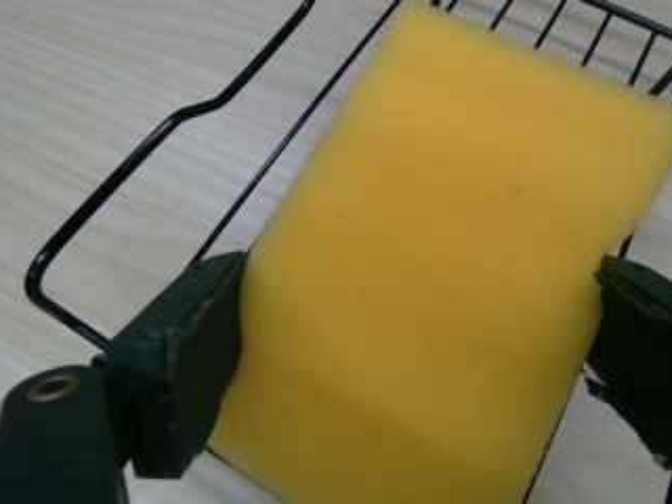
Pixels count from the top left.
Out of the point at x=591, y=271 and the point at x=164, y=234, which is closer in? The point at x=591, y=271
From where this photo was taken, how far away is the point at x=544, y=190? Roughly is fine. 9 centimeters
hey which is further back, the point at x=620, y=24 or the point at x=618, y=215 The point at x=620, y=24
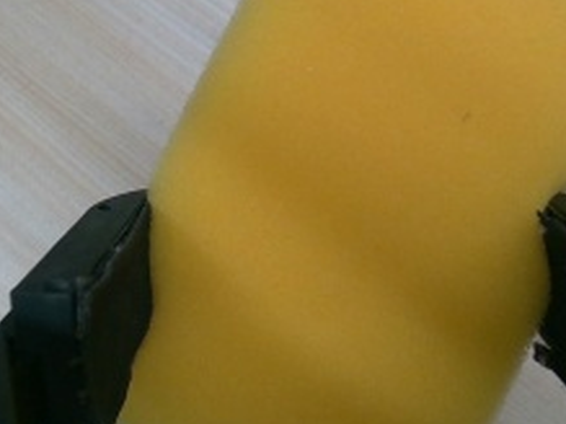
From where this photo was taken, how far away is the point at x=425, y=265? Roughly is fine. 9 centimeters
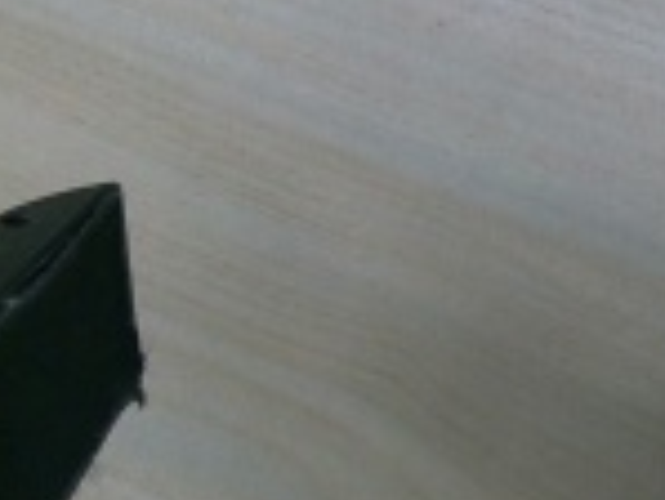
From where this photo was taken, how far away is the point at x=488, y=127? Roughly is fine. 14 centimeters
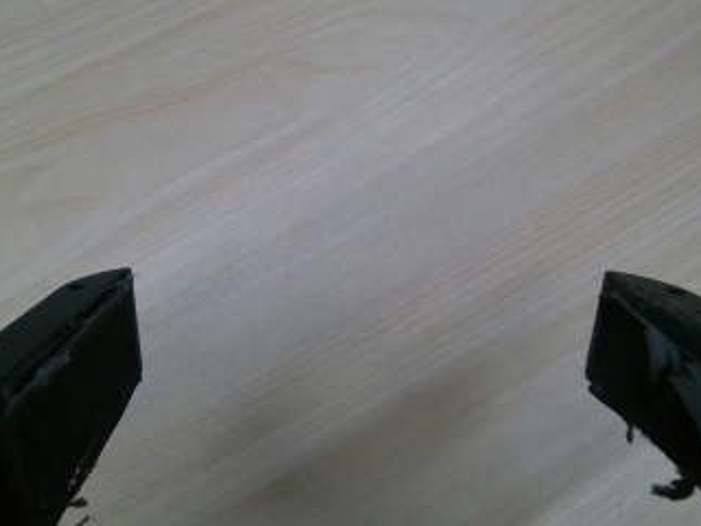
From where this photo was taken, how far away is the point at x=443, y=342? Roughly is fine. 13 centimeters
